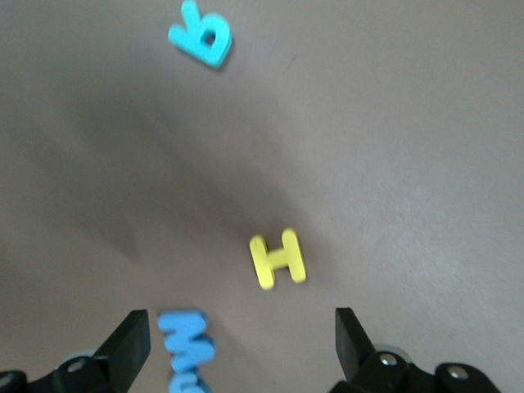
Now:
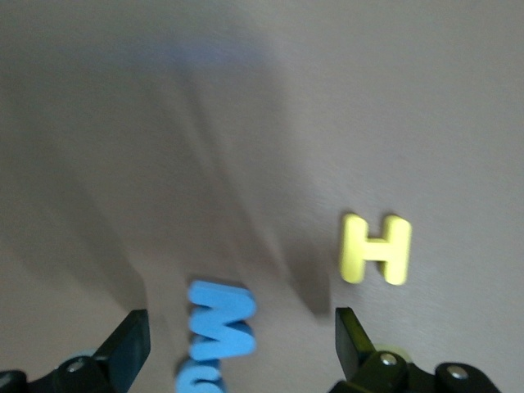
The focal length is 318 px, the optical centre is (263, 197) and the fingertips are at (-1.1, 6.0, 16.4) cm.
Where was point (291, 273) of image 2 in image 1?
[226, 291]
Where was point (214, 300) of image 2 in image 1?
[177, 324]
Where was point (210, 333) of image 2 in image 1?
[179, 350]
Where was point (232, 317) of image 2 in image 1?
[193, 334]
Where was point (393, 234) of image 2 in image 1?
[285, 241]
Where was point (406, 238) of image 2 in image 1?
[296, 241]
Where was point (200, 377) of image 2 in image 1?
[184, 382]
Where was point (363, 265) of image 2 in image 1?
[272, 273]
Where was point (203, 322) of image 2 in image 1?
[174, 341]
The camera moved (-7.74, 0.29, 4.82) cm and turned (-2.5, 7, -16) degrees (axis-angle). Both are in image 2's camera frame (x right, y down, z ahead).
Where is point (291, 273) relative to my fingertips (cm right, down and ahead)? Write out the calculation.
Match in image 1: (226, 291)
Lens distortion: small
Corrected for the turn = (226, 291) rotated by (2.5, -7, 16) degrees = (164, 259)
Shift in x = 164 - 291 = -127 px
Pixels from centre = 164 - 263 = -99 px
Depth = (focal length × move right - pixels from centre × move ahead) / shift = (318 × (-7.74) - (-99) × 4.82) / (-127) = (-2461.32 - (-477.18)) / (-127) = -1984.14 / (-127) = 15.6 cm
Right of the camera = (x - centre x) × depth / focal length = (291 - 263) × 15.6 / 318 = 1.4 cm
Down from the camera = (y - centre y) × depth / focal length = (273 - 197) × 15.6 / 318 = 3.7 cm
Offset = (right, down, depth) - fingertips = (1.4, 3.7, 15.6) - (-1.1, 6.0, 16.4) = (2.5, -2.3, -0.8) cm
Between the fingers? no
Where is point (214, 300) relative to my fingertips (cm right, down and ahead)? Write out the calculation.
Match in image 1: (177, 324)
Lens distortion: small
Corrected for the turn = (177, 324) rotated by (2.5, -7, 16) degrees = (104, 279)
Shift in x = 104 - 214 = -110 px
Pixels from centre = 104 - 263 = -159 px
Depth = (focal length × move right - pixels from centre × move ahead) / shift = (318 × (-7.74) - (-159) × 4.82) / (-110) = (-2461.32 - (-766.38)) / (-110) = -1694.94 / (-110) = 15.4 cm
Right of the camera = (x - centre x) × depth / focal length = (214 - 263) × 15.4 / 318 = -2.4 cm
Down from the camera = (y - centre y) × depth / focal length = (300 - 197) × 15.4 / 318 = 5.0 cm
Offset = (right, down, depth) - fingertips = (-2.4, 5.0, 15.4) - (-1.1, 6.0, 16.4) = (-1.3, -1.0, -1.0) cm
Between the fingers? maybe
